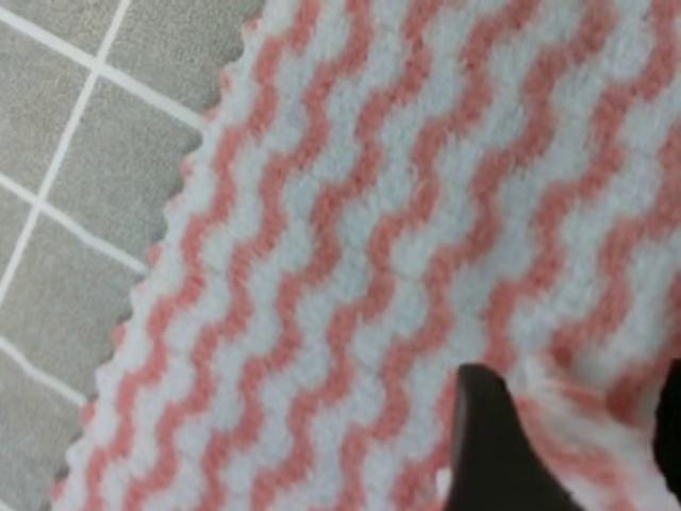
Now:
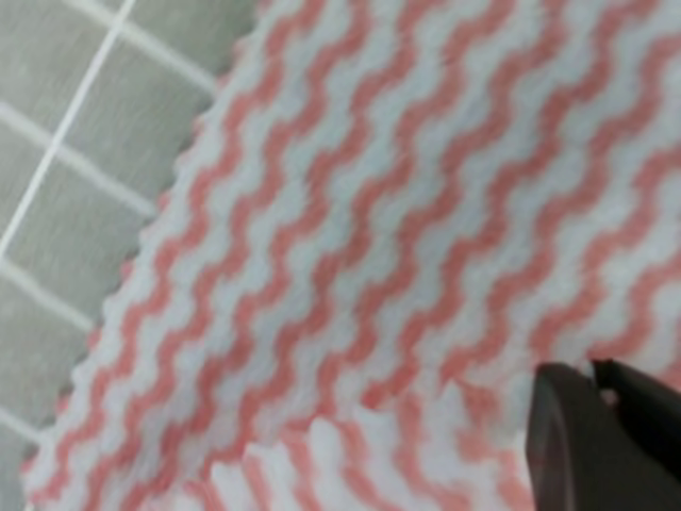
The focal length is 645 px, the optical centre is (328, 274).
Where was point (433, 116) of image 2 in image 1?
[454, 133]
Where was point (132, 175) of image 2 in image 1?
[120, 228]
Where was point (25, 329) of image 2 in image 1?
[16, 408]
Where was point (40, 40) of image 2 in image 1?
[20, 90]
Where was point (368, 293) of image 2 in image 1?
[392, 349]
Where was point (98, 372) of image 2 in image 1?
[94, 452]
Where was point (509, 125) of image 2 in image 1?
[548, 135]
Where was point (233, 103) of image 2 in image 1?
[224, 139]
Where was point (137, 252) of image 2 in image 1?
[130, 315]
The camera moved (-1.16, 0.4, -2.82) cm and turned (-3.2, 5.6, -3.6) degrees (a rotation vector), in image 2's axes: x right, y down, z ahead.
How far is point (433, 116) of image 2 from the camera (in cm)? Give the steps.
Match in image 1: (454, 133)
Lens distortion: small
With the camera's turn undone = (454, 133) rotated by (3.2, -5.6, 3.6) degrees = (401, 103)
Disparity in x = 401 - 433 = -32 px
Pixels from centre = 401 - 328 = 73 px
Depth = (focal length * move right - pixels from centre * move ahead) / disparity = (645 * (-1.16) - 73 * (-2.82)) / (-32) = (-748.2 - (-205.86)) / (-32) = -542.34 / (-32) = 16.9 cm
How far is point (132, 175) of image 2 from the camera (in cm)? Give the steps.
Match in image 1: (120, 228)
Lens distortion: small
With the camera's turn undone = (120, 228) rotated by (3.2, -5.6, 3.6) degrees = (51, 174)
Disparity in x = 51 - 132 = -81 px
Pixels from centre = 51 - 328 = -277 px
Depth = (focal length * move right - pixels from centre * move ahead) / disparity = (645 * (-1.16) - (-277) * (-2.82)) / (-81) = (-748.2 - 781.14) / (-81) = -1529.34 / (-81) = 18.9 cm
